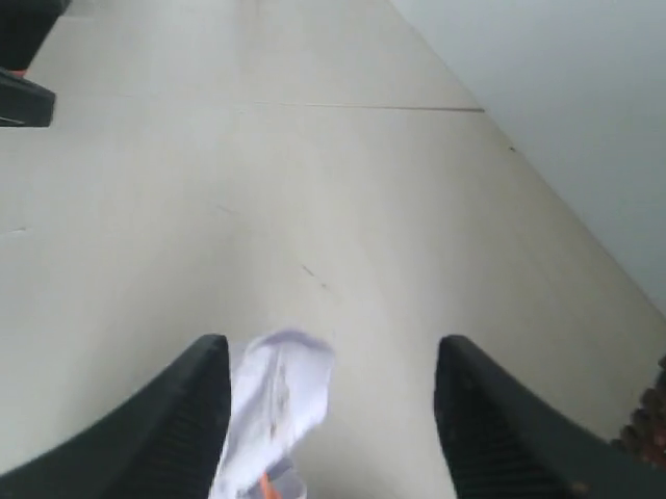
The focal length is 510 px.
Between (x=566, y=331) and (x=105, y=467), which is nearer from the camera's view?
(x=105, y=467)

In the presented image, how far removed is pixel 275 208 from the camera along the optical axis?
0.569 metres

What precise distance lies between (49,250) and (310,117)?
1.275 ft

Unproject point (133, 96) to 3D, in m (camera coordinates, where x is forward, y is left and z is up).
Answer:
(0.707, 0.271, 0.183)

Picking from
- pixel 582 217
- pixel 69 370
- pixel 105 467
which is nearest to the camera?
pixel 105 467

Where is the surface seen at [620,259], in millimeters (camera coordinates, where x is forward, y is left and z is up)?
(573, -320, -33)

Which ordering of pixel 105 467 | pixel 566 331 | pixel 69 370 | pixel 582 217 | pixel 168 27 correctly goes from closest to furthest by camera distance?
pixel 105 467
pixel 69 370
pixel 566 331
pixel 582 217
pixel 168 27

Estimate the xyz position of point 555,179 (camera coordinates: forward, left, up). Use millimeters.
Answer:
(666, -289, 65)

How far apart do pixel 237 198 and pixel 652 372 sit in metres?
0.440

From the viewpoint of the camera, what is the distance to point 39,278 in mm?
448

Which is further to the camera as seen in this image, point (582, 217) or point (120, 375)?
point (582, 217)

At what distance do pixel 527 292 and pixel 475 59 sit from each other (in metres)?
0.460

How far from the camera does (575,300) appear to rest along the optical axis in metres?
0.527

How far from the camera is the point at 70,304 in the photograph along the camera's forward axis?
1.418 ft

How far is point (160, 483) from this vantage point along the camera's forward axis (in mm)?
75

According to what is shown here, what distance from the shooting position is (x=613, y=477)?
0.065 m

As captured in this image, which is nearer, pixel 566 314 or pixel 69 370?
pixel 69 370

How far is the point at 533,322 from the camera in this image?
495 mm

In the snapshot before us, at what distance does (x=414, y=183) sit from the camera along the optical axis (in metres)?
0.646

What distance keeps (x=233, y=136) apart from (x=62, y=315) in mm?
323

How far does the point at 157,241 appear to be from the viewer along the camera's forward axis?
0.502 meters

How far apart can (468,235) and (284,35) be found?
0.574m

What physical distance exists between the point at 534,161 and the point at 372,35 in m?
0.469
